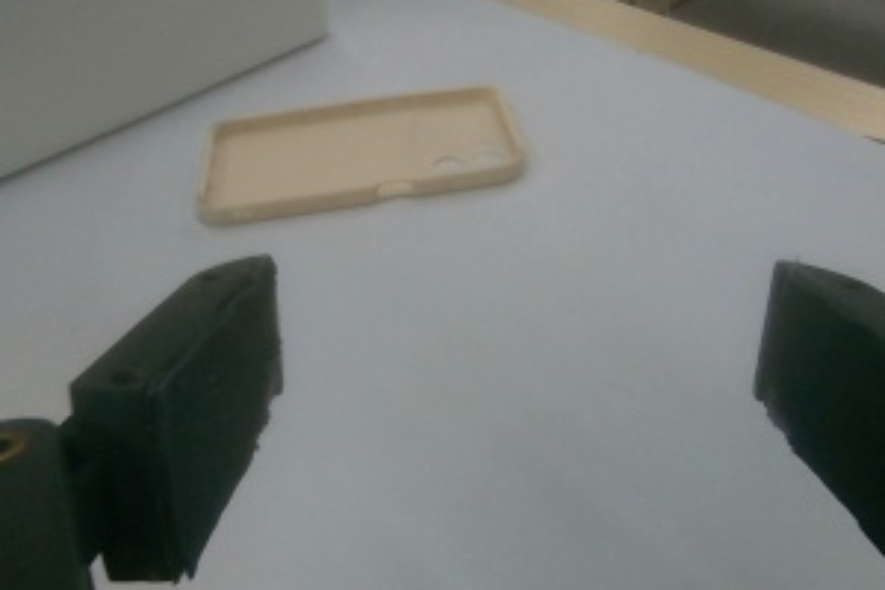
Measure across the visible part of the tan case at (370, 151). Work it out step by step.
Real span ≈ 17.0 cm
Opposite edges: (205, 176), (518, 130)
Span in the image = √((518 - 205)² + (176 - 130)²) = 316 px
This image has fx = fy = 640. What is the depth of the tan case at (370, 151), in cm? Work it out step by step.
Distance from the camera = focal length · real span / span in the image = 640 · 17.0 / 316 = 34.4 cm
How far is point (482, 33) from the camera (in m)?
0.45
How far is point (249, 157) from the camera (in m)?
0.35
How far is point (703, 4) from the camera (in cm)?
200.4
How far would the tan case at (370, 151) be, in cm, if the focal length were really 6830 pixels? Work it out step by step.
Distance from the camera = focal length · real span / span in the image = 6830 · 17.0 / 316 = 367.4 cm
